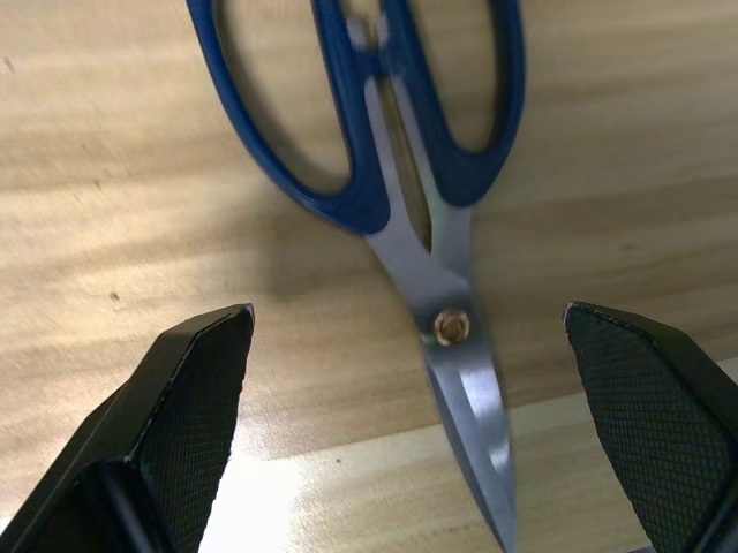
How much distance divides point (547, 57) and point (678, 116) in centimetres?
4.9

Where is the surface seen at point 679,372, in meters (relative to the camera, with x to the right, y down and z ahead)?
(0.048, 0.014, 0.068)

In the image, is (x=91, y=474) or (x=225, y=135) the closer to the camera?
(x=91, y=474)

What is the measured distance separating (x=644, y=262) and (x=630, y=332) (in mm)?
78

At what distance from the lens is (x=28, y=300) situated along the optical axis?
11.8cm

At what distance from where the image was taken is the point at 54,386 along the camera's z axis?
119mm

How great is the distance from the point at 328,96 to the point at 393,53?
2.2 cm

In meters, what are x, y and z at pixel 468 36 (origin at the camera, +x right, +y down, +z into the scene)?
(0.030, -0.072, 0.134)

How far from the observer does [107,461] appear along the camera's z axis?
56mm

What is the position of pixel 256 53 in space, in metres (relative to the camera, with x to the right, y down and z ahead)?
(-0.031, -0.063, 0.125)

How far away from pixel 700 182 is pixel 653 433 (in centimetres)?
11.4

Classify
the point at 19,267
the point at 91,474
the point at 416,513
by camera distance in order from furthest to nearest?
1. the point at 416,513
2. the point at 19,267
3. the point at 91,474

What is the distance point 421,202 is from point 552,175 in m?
0.043

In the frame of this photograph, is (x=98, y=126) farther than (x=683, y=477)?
Yes

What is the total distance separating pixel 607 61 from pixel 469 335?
0.320 feet

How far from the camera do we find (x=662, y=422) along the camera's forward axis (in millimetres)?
69

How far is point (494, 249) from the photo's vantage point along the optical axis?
13.6 centimetres

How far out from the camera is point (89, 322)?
120 millimetres

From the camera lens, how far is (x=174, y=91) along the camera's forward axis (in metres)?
0.122

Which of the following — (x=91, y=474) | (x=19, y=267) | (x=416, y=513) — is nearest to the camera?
(x=91, y=474)

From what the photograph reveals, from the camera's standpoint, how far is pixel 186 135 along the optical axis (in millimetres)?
123

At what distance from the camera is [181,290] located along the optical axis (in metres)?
0.123
